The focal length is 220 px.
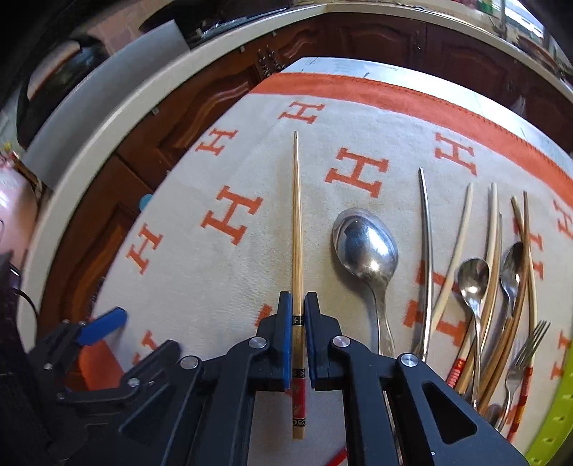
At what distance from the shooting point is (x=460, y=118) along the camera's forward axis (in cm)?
17.6

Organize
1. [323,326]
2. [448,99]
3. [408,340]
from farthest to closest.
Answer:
1. [448,99]
2. [408,340]
3. [323,326]

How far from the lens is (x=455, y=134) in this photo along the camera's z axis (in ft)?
0.549

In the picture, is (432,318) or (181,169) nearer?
(432,318)

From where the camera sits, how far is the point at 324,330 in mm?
90

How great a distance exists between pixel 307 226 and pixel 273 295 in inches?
2.16

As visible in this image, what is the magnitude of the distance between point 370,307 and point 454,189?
0.122 m

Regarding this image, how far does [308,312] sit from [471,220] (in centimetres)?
14.4

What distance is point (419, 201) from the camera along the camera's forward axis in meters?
0.147

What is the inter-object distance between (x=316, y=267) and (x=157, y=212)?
18.4cm

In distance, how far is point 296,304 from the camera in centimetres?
12.4

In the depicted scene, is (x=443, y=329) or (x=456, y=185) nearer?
(x=443, y=329)

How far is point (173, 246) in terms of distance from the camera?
17.9cm

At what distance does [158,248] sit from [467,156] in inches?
12.49

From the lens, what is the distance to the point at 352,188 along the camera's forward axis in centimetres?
16.3

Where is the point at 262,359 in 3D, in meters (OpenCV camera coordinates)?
(-0.013, 0.043, 0.075)

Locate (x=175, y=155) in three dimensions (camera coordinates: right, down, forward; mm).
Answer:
(-223, -167, 336)

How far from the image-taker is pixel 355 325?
124mm

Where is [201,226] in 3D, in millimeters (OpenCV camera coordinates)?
(-83, -17, 180)

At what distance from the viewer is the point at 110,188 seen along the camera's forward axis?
24.3 cm

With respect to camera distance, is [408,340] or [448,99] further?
[448,99]

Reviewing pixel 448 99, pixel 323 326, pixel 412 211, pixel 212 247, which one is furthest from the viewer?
pixel 448 99

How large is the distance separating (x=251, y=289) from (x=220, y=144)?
178 millimetres
